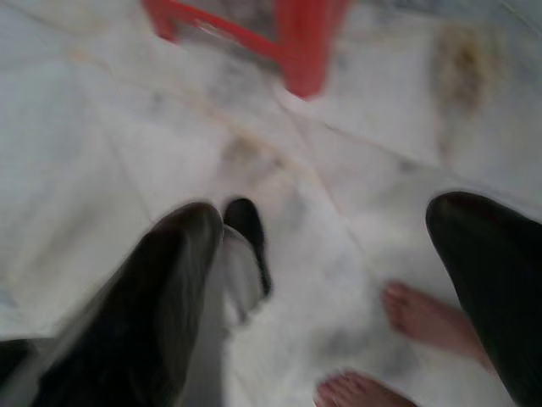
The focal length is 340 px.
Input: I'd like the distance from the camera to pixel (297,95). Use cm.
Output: That's 62.8 centimetres.
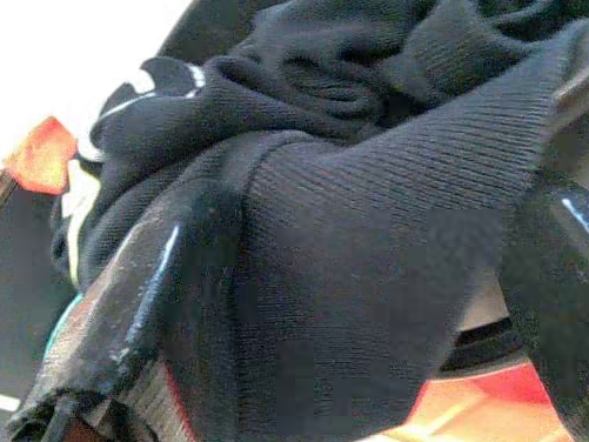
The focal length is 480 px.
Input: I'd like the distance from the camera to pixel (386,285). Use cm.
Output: That's 9.2 centimetres.
